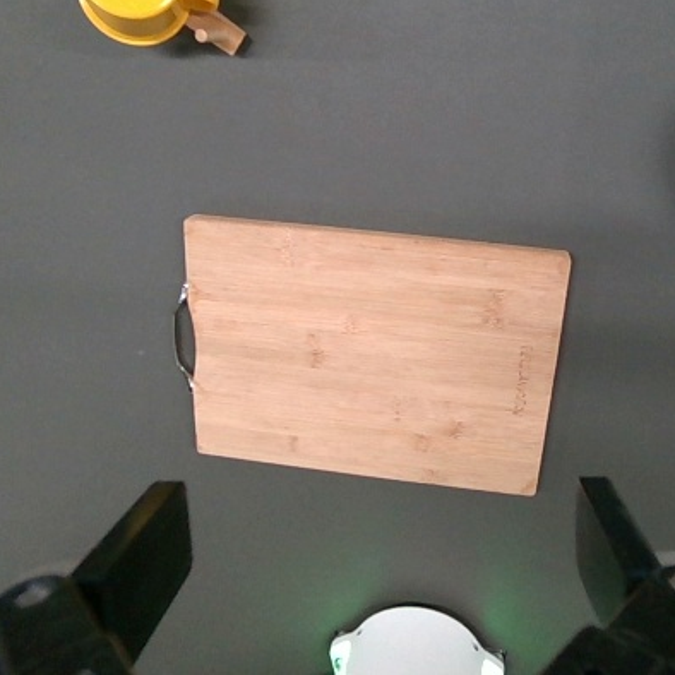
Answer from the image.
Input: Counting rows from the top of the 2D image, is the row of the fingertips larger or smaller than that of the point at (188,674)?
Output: The row number is smaller for the fingertips.
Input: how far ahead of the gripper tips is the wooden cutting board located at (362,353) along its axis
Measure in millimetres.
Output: 428 millimetres or so.
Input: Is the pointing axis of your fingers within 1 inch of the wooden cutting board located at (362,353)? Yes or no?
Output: no
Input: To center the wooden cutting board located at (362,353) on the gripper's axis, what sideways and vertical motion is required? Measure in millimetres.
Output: It's 48 millimetres left and 49 millimetres down in the gripper's frame.
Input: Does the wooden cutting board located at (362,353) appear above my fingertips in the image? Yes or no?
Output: Yes.
